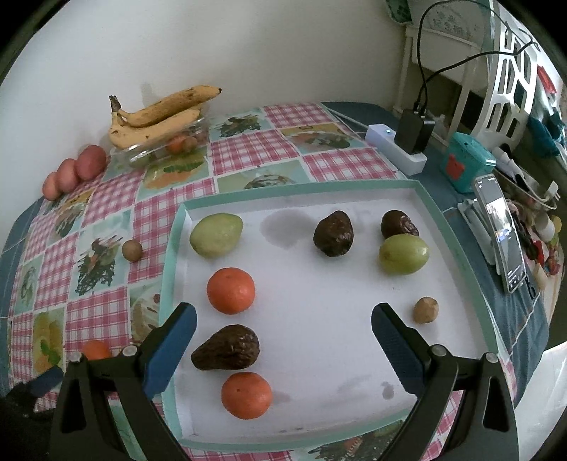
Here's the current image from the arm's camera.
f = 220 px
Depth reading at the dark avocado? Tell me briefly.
Approximately 13.6 centimetres.
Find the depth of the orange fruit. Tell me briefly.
Close to 15.9 centimetres.
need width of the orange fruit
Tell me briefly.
Maybe 3.9 centimetres.
